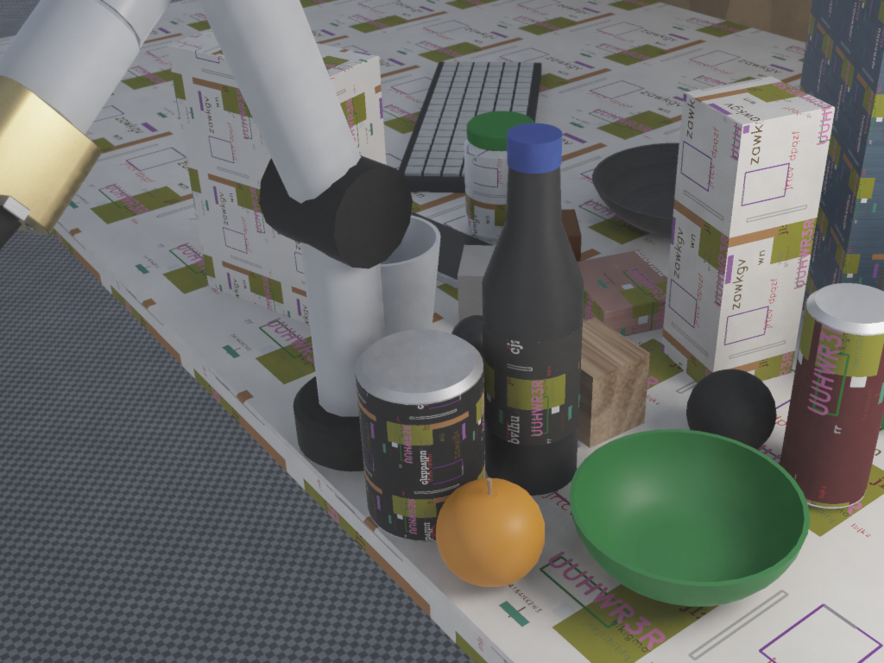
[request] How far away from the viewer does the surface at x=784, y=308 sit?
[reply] approx. 75.8 cm
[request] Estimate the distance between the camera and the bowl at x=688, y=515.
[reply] approx. 66.3 cm
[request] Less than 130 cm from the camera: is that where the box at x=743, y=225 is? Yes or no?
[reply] yes
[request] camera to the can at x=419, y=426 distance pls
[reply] approx. 60.7 cm
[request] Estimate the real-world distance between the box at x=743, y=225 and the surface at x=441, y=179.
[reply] approx. 42.2 cm
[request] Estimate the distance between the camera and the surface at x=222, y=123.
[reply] approx. 82.4 cm
